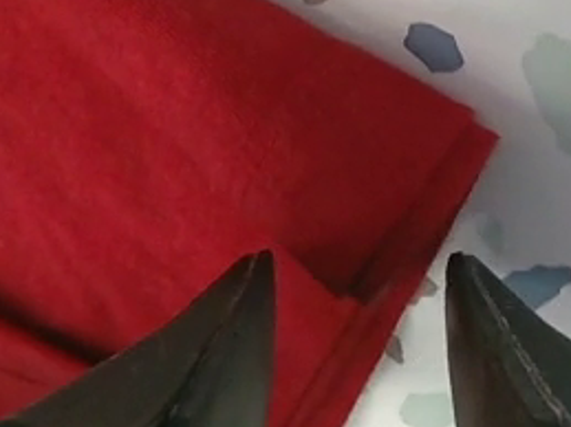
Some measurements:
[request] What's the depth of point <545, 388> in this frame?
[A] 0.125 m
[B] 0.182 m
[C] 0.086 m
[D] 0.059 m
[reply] [C] 0.086 m
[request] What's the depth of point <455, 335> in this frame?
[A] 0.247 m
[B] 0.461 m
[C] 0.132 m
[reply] [C] 0.132 m
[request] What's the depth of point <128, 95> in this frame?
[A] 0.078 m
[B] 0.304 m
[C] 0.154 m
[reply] [C] 0.154 m
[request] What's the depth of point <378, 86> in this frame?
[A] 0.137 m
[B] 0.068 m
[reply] [A] 0.137 m
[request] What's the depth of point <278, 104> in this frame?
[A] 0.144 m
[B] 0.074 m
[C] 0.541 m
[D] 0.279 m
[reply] [A] 0.144 m
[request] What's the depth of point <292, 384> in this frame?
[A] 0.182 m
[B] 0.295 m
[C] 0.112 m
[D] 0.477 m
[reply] [A] 0.182 m
